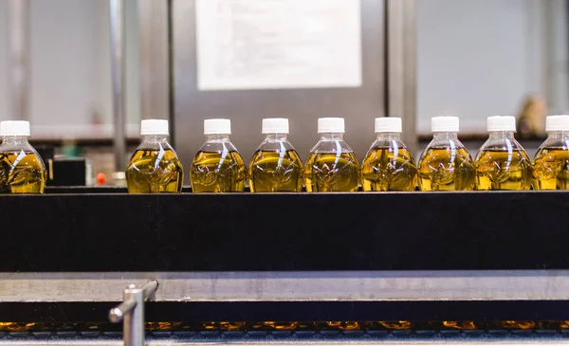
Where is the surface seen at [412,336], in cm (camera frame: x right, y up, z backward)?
(18, -23, -77)

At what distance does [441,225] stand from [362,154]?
688 millimetres

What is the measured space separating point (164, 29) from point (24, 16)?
298cm

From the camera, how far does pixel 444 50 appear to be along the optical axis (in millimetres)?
4828

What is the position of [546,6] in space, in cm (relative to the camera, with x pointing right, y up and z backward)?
(239, 152, -494)

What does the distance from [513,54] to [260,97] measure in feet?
13.6

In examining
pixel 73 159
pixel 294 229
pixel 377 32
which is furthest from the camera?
pixel 377 32

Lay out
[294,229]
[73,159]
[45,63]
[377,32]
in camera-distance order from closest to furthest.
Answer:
1. [294,229]
2. [73,159]
3. [377,32]
4. [45,63]

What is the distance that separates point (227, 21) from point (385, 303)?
912 millimetres

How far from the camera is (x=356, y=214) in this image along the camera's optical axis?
2.44 feet

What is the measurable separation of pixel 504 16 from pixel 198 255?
4847 millimetres

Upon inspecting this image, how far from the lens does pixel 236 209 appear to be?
748 millimetres

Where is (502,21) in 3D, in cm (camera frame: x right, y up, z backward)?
(195, 136, -484)

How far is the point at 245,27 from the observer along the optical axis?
139 cm

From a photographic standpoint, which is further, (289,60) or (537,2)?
(537,2)

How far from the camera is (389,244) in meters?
0.74

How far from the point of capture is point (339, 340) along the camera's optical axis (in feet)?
2.49

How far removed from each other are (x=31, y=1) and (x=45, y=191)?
411 centimetres

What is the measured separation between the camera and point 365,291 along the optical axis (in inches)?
29.8

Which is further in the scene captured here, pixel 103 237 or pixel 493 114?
pixel 493 114

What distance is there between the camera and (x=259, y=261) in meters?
0.75

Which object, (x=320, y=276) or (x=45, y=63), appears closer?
(x=320, y=276)

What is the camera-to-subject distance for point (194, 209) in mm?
750
